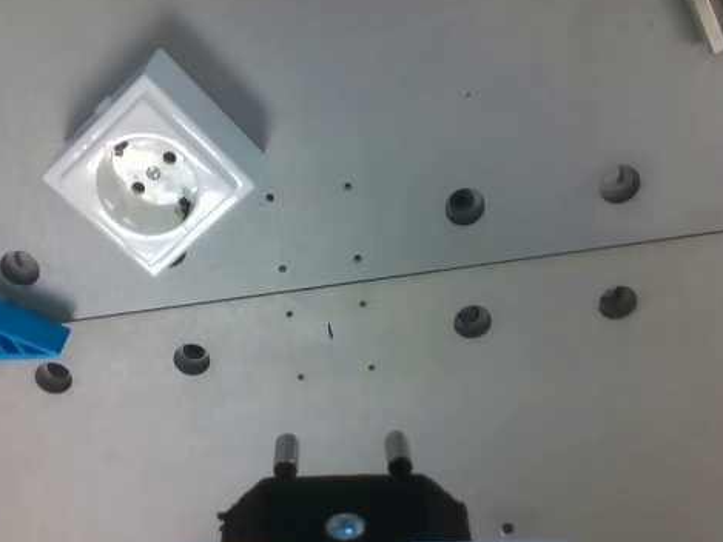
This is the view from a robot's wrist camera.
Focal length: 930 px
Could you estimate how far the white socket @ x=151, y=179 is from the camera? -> 39.0 centimetres.
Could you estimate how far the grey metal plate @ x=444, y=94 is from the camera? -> 41.7 centimetres.
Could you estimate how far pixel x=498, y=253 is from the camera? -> 44.9 centimetres.
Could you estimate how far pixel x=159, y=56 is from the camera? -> 39.3 centimetres.
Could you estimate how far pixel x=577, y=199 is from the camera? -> 44.1 centimetres.
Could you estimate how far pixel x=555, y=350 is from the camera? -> 47.2 centimetres.
